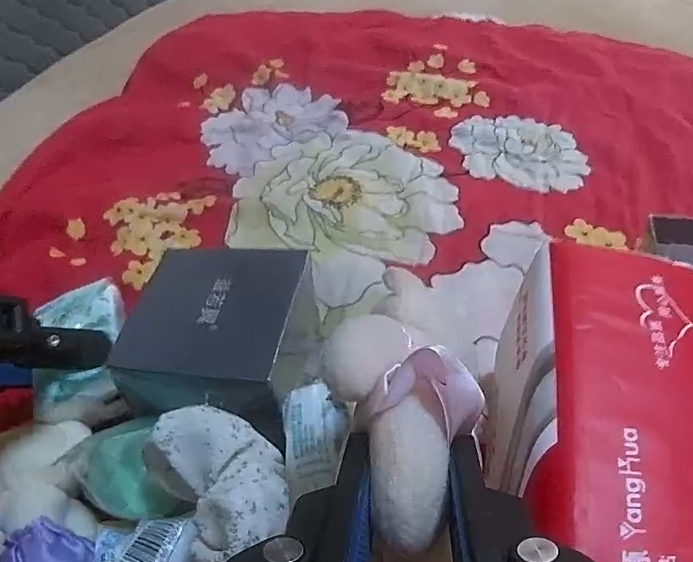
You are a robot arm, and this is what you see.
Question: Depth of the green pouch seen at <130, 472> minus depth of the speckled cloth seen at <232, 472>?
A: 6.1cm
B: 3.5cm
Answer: B: 3.5cm

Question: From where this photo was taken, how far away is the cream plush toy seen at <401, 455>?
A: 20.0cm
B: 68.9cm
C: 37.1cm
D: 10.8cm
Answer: D: 10.8cm

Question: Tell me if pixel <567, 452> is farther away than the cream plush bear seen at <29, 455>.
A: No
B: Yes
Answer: A: No

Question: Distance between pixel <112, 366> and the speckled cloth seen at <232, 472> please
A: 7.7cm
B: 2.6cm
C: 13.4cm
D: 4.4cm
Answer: A: 7.7cm

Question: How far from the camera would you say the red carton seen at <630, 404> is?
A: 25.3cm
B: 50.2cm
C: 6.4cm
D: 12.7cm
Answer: D: 12.7cm

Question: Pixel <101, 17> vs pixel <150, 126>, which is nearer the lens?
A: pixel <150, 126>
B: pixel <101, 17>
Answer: A: pixel <150, 126>

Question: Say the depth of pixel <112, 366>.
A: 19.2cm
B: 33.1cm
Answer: A: 19.2cm

